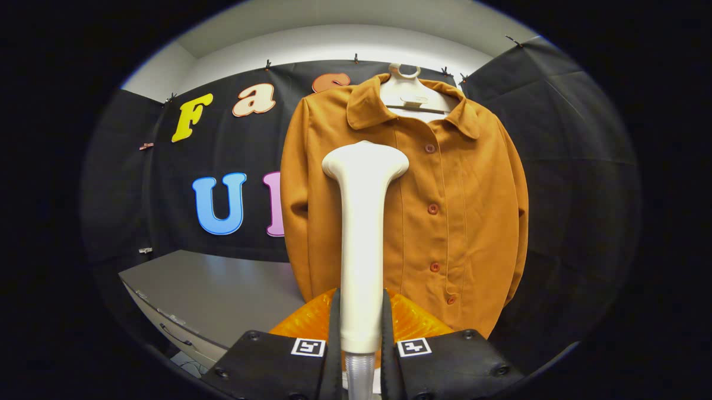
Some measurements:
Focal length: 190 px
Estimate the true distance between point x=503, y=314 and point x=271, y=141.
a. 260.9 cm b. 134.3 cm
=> b. 134.3 cm
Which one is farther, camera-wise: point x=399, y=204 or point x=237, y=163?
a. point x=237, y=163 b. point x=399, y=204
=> a. point x=237, y=163
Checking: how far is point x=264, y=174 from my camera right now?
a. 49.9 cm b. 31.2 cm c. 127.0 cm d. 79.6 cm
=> d. 79.6 cm
